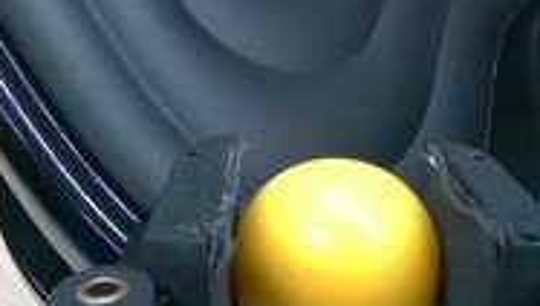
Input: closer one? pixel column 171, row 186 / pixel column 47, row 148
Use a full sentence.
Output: Between pixel column 47, row 148 and pixel column 171, row 186, the nearer to the camera turns out to be pixel column 171, row 186.
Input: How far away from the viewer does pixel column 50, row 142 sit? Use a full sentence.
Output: The depth of pixel column 50, row 142 is 0.118 meters.
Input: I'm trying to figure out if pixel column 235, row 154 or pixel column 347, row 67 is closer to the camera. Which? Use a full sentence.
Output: Between pixel column 235, row 154 and pixel column 347, row 67, the one closer to the camera is pixel column 235, row 154.
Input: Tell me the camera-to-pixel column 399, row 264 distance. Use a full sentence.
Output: The distance between the lens and pixel column 399, row 264 is 0.087 meters.
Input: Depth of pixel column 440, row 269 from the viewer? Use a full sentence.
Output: Measured from the camera, pixel column 440, row 269 is 0.092 meters away.
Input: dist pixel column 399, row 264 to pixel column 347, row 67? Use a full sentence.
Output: The Euclidean distance from pixel column 399, row 264 to pixel column 347, row 67 measures 0.090 meters.
